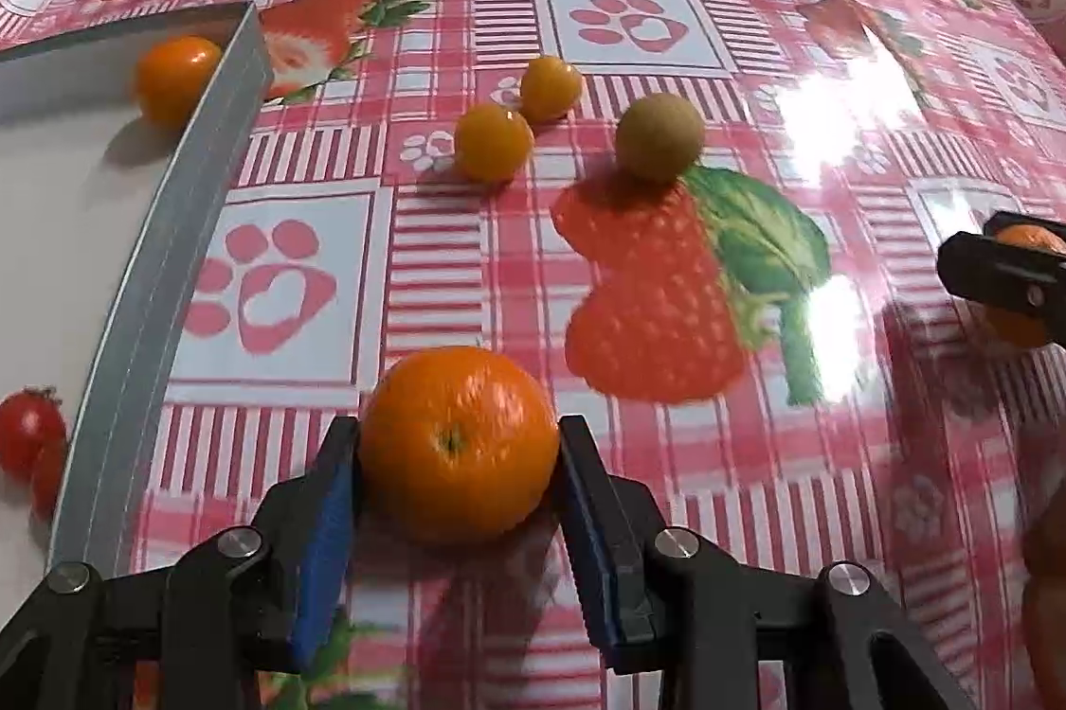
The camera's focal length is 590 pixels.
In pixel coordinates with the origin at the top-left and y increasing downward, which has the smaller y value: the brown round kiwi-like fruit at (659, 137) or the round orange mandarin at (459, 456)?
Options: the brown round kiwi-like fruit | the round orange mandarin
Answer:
the brown round kiwi-like fruit
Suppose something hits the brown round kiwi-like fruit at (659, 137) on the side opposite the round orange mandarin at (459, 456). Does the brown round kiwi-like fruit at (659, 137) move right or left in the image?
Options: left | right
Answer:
left
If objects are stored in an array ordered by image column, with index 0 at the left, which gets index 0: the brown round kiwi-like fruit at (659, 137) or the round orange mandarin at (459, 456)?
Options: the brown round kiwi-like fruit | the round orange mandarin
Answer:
the round orange mandarin
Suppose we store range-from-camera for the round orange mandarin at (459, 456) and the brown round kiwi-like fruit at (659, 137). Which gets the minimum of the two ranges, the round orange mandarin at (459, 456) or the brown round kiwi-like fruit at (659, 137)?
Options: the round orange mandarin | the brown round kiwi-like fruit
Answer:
the round orange mandarin
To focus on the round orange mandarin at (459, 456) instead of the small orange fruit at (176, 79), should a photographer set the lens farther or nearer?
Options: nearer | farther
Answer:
nearer
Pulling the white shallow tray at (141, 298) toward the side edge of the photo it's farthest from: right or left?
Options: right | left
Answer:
right
